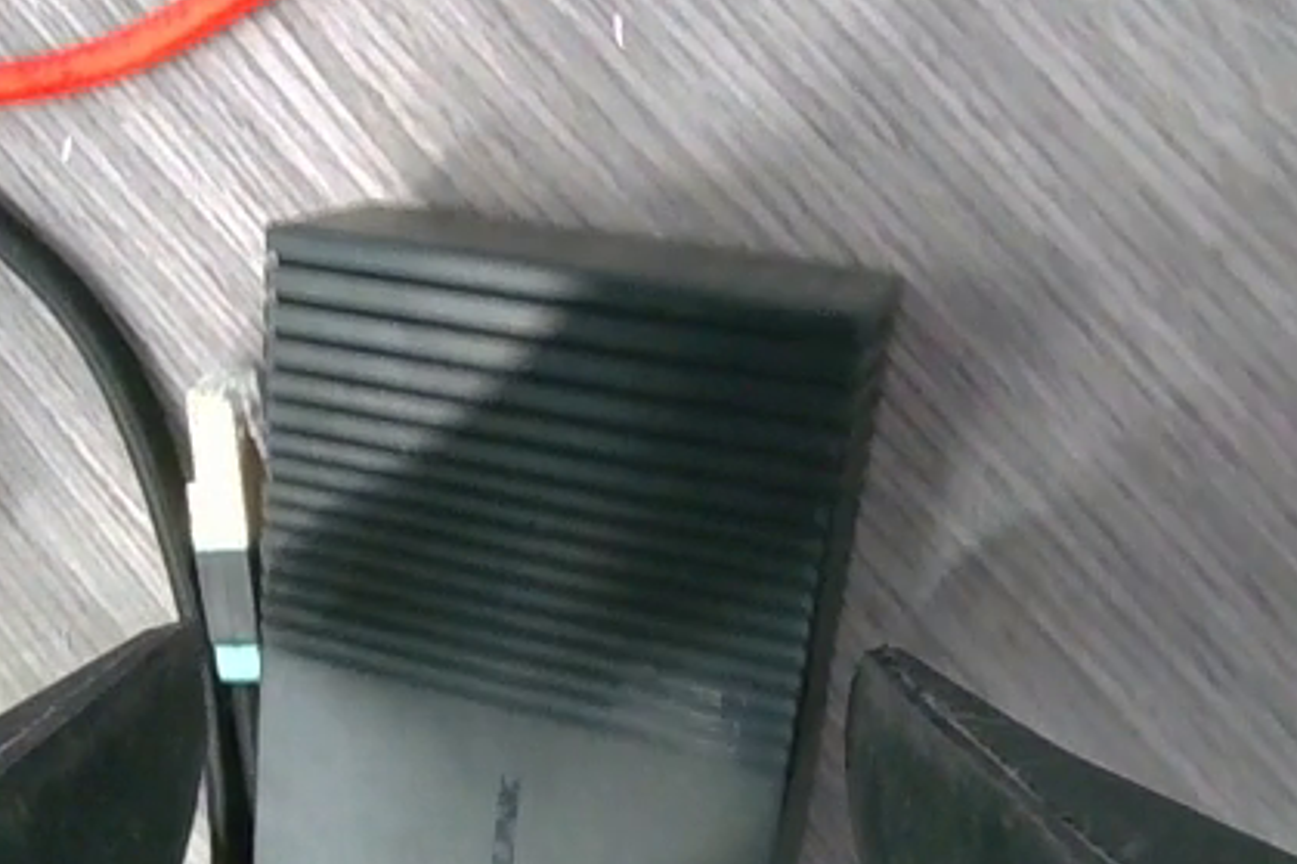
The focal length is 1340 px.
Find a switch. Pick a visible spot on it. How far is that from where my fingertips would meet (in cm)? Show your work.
Where the fingertips would meet: at (509, 664), depth ≈ 14.9 cm
Switch: at (549, 695), depth ≈ 14.9 cm
Ahead = object depth - fingertip depth = 14.9 - 14.9 = 0.0 cm
Right of the fingertips ≈ 0.4 cm
Down from the fingertips ≈ 0.4 cm
Total distance = sqrt(ahead^2 + right^2 + down^2) = sqrt(0.0^2 + 0.4^2 + 0.4^2) = 0.6 cm
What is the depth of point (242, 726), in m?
0.20
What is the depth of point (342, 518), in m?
0.15
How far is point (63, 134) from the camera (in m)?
0.20
